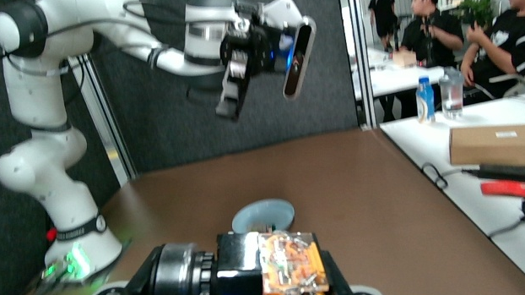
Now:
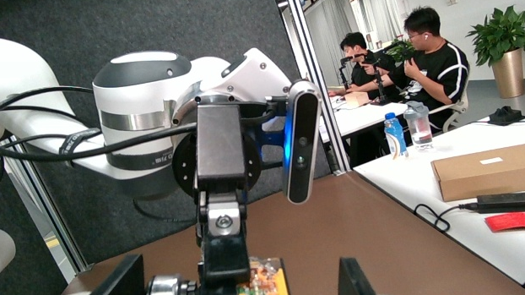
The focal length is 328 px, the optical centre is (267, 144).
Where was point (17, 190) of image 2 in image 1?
[86, 103]
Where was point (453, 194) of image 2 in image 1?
[460, 159]
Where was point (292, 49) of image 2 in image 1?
[340, 2]
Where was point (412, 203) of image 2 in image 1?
[421, 162]
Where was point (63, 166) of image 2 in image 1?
[123, 87]
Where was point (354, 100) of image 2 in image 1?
[401, 60]
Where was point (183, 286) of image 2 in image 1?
moved
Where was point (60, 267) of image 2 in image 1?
[116, 173]
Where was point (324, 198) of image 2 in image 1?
[345, 147]
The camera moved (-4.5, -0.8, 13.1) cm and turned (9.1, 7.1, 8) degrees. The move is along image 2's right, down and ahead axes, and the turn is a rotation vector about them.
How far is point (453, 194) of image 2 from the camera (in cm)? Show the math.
Match in image 1: (460, 159)
Lens distortion: small
Without the rotation = (460, 159) rotated by (-9.1, -7.1, -8) degrees = (415, 186)
Parallax in x = 415 − 453 = -38 px
Pixels from centre = 415 − 267 = 148 px
Depth = (focal length × move right − pixels from centre × move ahead) ÷ parallax = (328 × (-4.5) − 148 × 13.1) ÷ (-38) = (-1476 − 1938.8) ÷ (-38) = -3414.8 ÷ (-38) = 89.9 cm
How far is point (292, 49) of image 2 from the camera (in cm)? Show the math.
Match in image 1: (340, 2)
Lens distortion: small
Without the rotation = (340, 2) rotated by (-9.1, -7.1, -8) degrees = (280, 57)
Parallax in x = 280 − 292 = -12 px
Pixels from centre = 280 − 267 = 13 px
Depth = (focal length × move right − pixels from centre × move ahead) ÷ parallax = (328 × (-4.5) − 13 × 13.1) ÷ (-12) = (-1476 − 170.3) ÷ (-12) = -1646.3 ÷ (-12) = 137.2 cm
